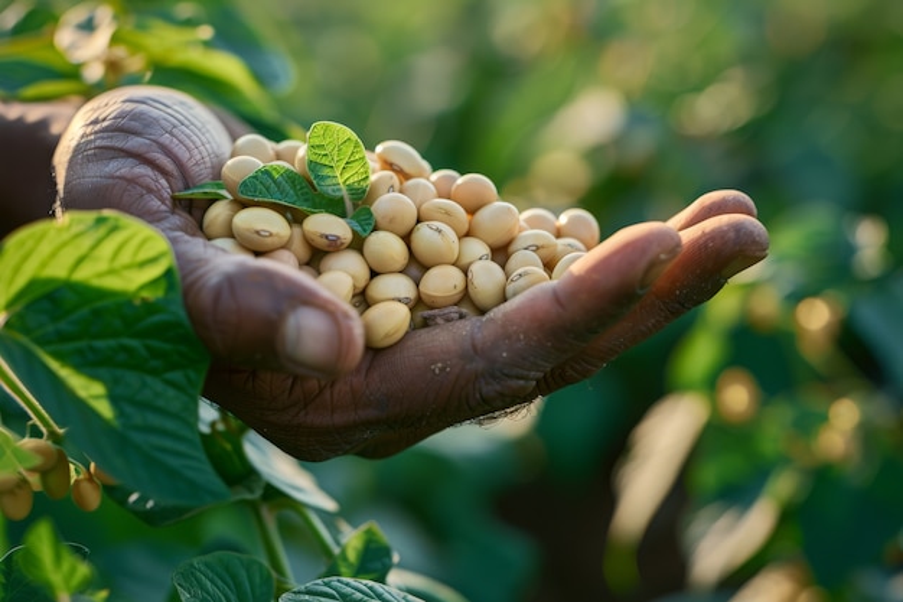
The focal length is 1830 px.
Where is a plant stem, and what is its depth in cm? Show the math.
Location: (271, 542)
Endpoints: (257, 500), (289, 586)
Apparent size = √((289 - 257)² + (586 - 500)²) = 92 px
True size ≈ 2.2 cm
Distance = focal length · true size / apparent size = 1830 · 2.2 / 92 = 43.8 cm
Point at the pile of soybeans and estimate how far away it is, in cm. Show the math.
Location: (404, 236)
Endpoints: (208, 210), (577, 259)
Apparent size = √((577 - 208)² + (259 - 210)²) = 372 px
True size ≈ 8.7 cm
Distance = focal length · true size / apparent size = 1830 · 8.7 / 372 = 42.8 cm
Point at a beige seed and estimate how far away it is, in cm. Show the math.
Location: (260, 228)
Endpoints: (232, 223), (290, 236)
Apparent size = √((290 - 232)² + (236 - 223)²) = 59 px
True size ≈ 1.3 cm
Distance = focal length · true size / apparent size = 1830 · 1.3 / 59 = 40.3 cm
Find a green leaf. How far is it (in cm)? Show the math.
Location: (287, 191)
Endpoints: (243, 179), (344, 208)
Apparent size = √((344 - 243)² + (208 - 179)²) = 105 px
True size ≈ 2.4 cm
Distance = focal length · true size / apparent size = 1830 · 2.4 / 105 = 41.8 cm
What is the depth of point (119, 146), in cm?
42.0
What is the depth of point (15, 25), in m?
0.57
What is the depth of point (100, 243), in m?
0.35
